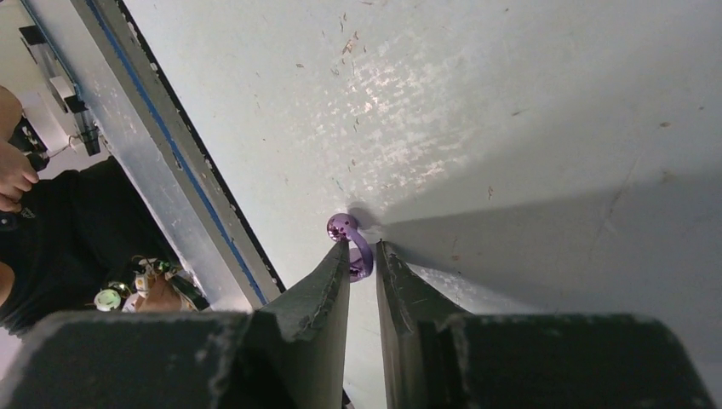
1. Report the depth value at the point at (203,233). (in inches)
16.0 inches.
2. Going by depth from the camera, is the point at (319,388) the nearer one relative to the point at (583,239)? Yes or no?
Yes.
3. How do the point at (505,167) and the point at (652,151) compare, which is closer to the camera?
The point at (652,151).
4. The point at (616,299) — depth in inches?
3.4 inches.
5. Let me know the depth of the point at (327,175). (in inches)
6.1 inches.
